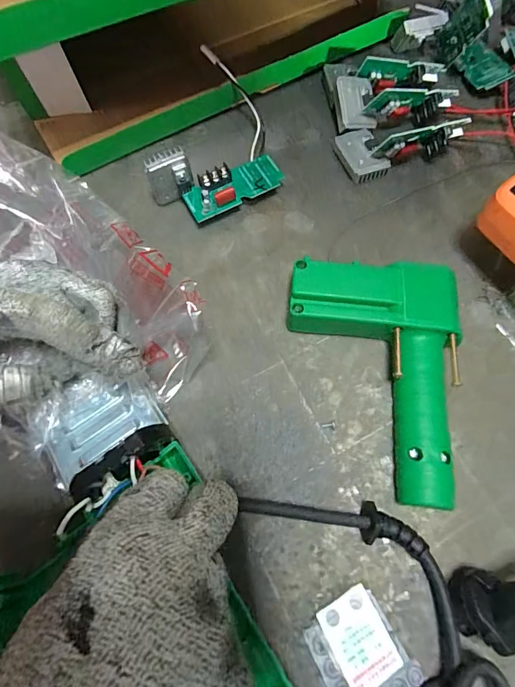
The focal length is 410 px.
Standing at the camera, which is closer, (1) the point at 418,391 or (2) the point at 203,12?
(1) the point at 418,391

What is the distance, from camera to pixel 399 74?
0.330m

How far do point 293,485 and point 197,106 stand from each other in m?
0.306

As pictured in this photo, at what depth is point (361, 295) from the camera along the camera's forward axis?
26.8cm

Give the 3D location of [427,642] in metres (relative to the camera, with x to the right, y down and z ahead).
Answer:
(0.090, 0.152, 0.235)

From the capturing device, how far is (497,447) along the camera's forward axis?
0.263 metres

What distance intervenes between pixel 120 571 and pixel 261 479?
0.425ft

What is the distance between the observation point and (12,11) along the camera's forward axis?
21.3cm

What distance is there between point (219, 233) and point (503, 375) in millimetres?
226

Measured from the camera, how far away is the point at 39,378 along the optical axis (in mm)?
218

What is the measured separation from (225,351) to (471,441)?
0.166m

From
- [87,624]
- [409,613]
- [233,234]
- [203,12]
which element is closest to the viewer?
[87,624]

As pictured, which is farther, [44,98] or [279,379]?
[44,98]

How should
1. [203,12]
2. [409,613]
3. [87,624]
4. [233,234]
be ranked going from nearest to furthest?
[87,624]
[409,613]
[233,234]
[203,12]

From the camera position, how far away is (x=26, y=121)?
0.356m

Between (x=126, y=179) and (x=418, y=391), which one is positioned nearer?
(x=418, y=391)

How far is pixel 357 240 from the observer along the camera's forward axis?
1.024 feet

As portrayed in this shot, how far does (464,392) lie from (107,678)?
0.239 metres

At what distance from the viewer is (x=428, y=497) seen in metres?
0.237

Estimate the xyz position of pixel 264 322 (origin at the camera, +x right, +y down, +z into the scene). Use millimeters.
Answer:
(6, -19, 295)

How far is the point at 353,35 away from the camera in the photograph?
0.356 m

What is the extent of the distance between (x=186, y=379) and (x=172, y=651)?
6.33 inches

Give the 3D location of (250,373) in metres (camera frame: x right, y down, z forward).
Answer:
(-0.004, 0.016, 0.284)
